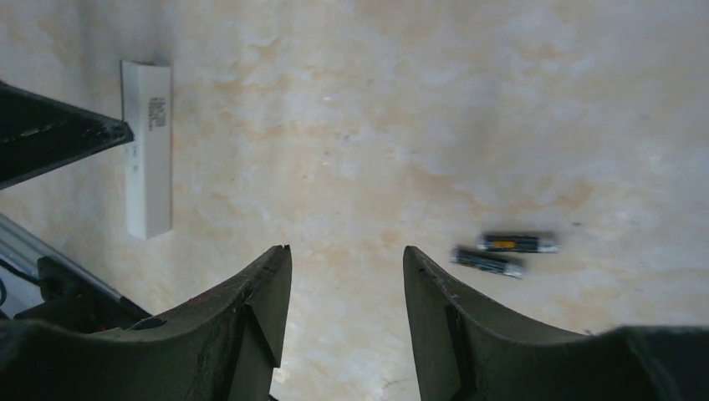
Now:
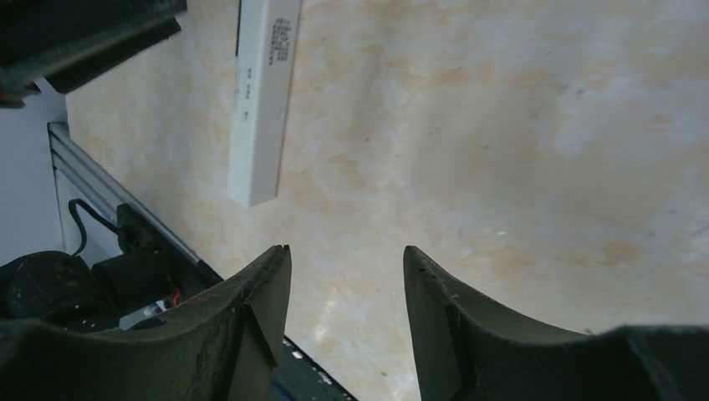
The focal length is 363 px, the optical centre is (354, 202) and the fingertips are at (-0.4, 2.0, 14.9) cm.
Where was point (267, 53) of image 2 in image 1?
[147, 122]
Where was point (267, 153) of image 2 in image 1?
[160, 196]
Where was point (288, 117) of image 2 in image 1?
[173, 167]
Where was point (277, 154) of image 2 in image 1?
[167, 196]
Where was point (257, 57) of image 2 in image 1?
[138, 125]
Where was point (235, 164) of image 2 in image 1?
[134, 208]
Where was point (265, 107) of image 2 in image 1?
[150, 161]
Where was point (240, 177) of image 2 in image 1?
[140, 218]
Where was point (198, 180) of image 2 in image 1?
[112, 226]
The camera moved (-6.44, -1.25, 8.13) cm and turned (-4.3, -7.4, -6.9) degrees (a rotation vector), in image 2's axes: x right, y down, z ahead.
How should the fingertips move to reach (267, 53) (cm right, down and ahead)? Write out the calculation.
Same point in image 1: (147, 122)
Lens distortion: small
Without the rotation = (147, 122) rotated by (4.3, 7.4, 6.9) degrees = (213, 78)
Parallax in x = 213 - 267 = -54 px
Pixels from centre = 213 - 354 = -141 px
Depth = (focal length * move right - pixels from centre * move ahead) / parallax = (363 * (-6.44) - (-141) * 8.13) / (-54) = (-2337.72 - (-1146.33)) / (-54) = -1191.39 / (-54) = 22.1 cm
Right of the camera: about -5.3 cm
Down from the camera: about -9.2 cm
From the fingertips = (right, down, depth) - fingertips = (-5.3, -9.2, 22.1) - (-0.4, 2.0, 14.9) = (-4.9, -11.2, 7.2) cm
Between the fingers? no
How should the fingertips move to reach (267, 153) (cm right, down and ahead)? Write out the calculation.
Same point in image 1: (160, 196)
Lens distortion: small
Without the rotation = (160, 196) rotated by (4.3, 7.4, 6.9) degrees = (219, 150)
Parallax in x = 219 - 267 = -48 px
Pixels from centre = 219 - 354 = -135 px
Depth = (focal length * move right - pixels from centre * move ahead) / parallax = (363 * (-6.44) - (-135) * 8.13) / (-48) = (-2337.72 - (-1097.55)) / (-48) = -1240.17 / (-48) = 25.8 cm
Right of the camera = (x - centre x) * depth / focal length = (267 - 354) * 25.8 / 363 = -6.2 cm
Down from the camera = (y - centre y) * depth / focal length = (153 - 202) * 25.8 / 363 = -3.5 cm
From the fingertips = (right, down, depth) - fingertips = (-6.2, -3.5, 25.8) - (-0.4, 2.0, 14.9) = (-5.8, -5.5, 10.9) cm
Between the fingers? no
